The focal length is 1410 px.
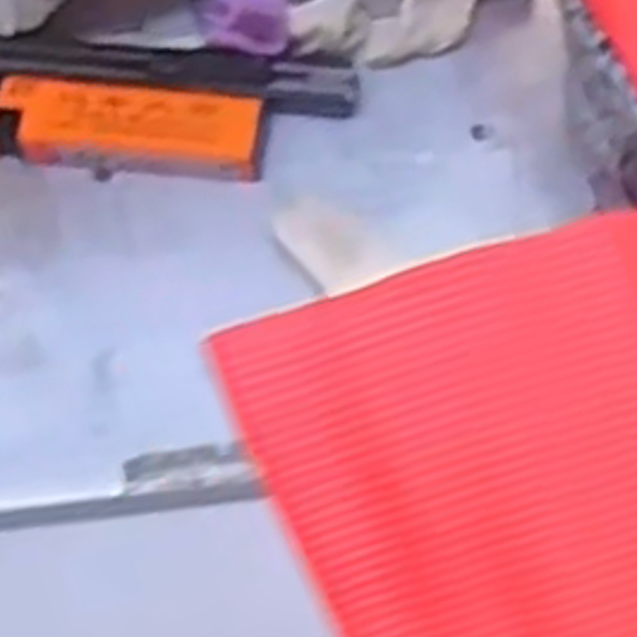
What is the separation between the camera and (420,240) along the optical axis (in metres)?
0.400

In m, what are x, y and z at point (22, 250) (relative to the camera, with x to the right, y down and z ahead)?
(-0.083, -0.019, 0.415)

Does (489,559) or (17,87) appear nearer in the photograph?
(489,559)

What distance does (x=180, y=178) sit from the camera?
16.45 inches

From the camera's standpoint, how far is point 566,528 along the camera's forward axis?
18.5cm

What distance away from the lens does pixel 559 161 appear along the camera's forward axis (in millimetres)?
409

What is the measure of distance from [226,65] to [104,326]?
0.086 metres

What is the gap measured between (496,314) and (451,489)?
25 millimetres

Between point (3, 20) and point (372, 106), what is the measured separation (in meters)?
0.115

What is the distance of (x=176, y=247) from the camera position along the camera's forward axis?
410 mm

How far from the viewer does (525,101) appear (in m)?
0.419

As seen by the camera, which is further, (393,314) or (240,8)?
(240,8)

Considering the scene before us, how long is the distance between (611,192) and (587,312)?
0.189 metres

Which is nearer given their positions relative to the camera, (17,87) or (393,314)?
(393,314)

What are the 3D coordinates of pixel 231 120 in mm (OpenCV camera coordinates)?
(-24, -56, 413)

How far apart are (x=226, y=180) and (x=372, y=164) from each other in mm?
42

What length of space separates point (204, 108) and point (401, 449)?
244 millimetres

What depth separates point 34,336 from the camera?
40.2 centimetres

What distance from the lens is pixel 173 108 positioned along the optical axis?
0.416 metres

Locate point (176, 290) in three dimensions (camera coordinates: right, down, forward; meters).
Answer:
(-0.039, -0.007, 0.403)

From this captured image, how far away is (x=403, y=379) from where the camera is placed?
0.616ft
